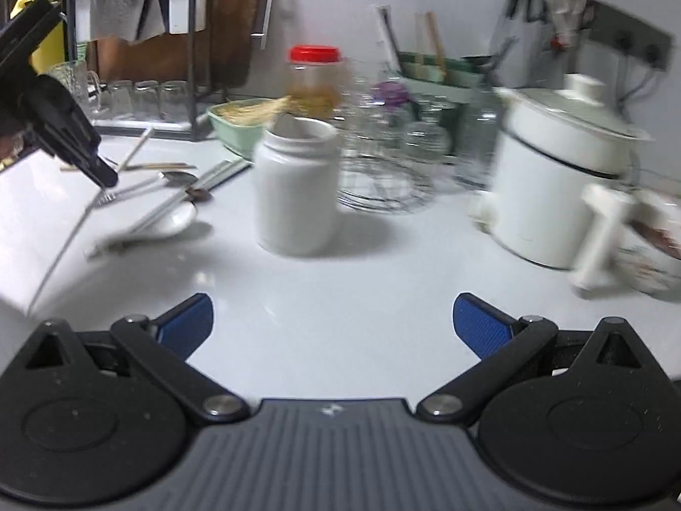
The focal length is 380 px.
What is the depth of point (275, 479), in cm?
3.9
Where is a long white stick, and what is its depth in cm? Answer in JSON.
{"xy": [54, 265], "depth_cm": 30.7}
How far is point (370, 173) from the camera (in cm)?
55.6
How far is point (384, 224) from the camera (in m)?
0.44
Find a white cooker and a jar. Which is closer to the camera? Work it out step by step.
White cooker: pixel (562, 141), depth ≈ 32.1 cm
Jar: pixel (315, 66), depth ≈ 59.6 cm
Compare the depths: 32.1 < 59.6
Answer: white cooker
